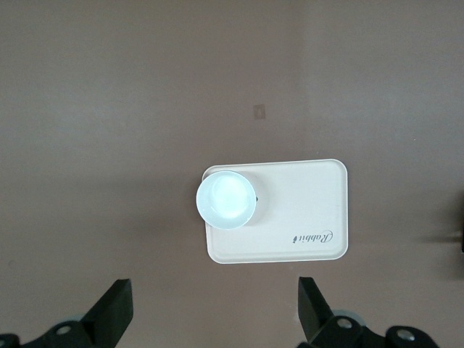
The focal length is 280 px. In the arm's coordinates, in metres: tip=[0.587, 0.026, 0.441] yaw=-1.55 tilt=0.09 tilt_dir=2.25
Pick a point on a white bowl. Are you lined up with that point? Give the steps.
White bowl: at (226, 196)
Where the gripper would land: (243, 179)
Gap right in the image ≈ -0.038 m
Gap up in the image ≈ -0.039 m
Image right, in the arm's axes = (cos(yaw), sin(yaw)) = (cos(-1.55), sin(-1.55)) = (0.021, -1.000)
Image up, in the arm's axes = (-sin(yaw), cos(yaw)) = (1.000, 0.021)
Move = gap right × image right + gap up × image up = -0.038 × (0.021, -1.000) + (-0.039) × (1.000, 0.021) = (-0.040, 0.037) m
Target = tip + move = (0.587, 0.026) + (-0.040, 0.037) = (0.547, 0.063) m
Length of the move = √((-0.040)² + 0.037²) = 0.054 m
Lined up (within 0.02 m)? 0.054 ≥ 0.02, so no
